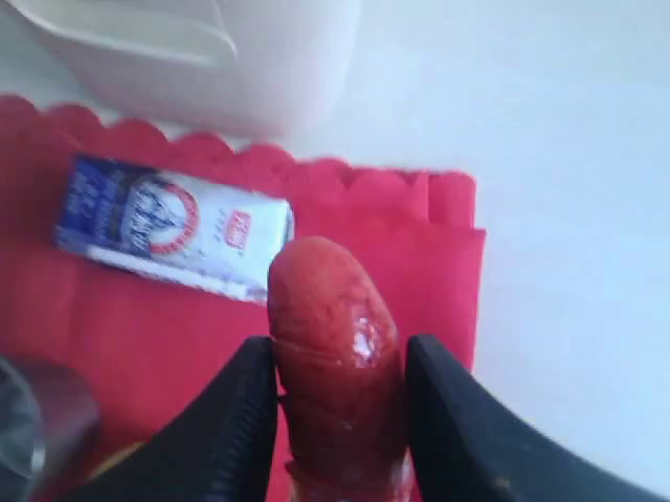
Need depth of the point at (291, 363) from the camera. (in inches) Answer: Somewhere near 4.0 in.
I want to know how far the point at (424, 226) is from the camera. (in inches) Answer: Looks like 10.8 in.
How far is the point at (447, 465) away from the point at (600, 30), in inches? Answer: I'd say 12.8 in.
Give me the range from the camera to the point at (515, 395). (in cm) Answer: 27.5 cm from the camera.
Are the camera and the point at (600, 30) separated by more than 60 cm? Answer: no
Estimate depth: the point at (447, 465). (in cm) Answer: The camera is 6.8 cm from the point at (447, 465).
